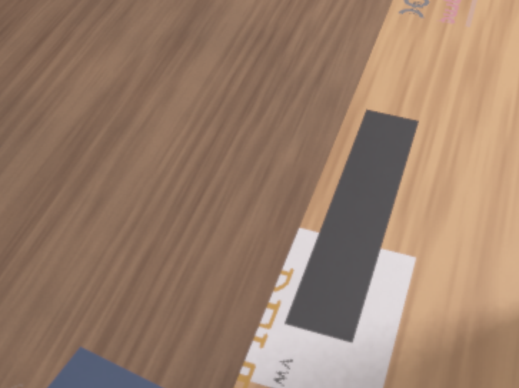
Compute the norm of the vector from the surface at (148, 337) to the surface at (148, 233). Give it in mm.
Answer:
Around 36 millimetres.
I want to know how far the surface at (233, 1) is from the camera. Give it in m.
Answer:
Around 0.291 metres.
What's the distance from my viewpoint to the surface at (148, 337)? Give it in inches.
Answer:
Around 7.3 inches.
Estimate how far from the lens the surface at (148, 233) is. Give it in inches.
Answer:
Around 8.2 inches.
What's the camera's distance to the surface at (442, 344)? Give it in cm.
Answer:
Around 17.9 centimetres.
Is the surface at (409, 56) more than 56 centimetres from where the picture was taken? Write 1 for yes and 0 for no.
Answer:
0
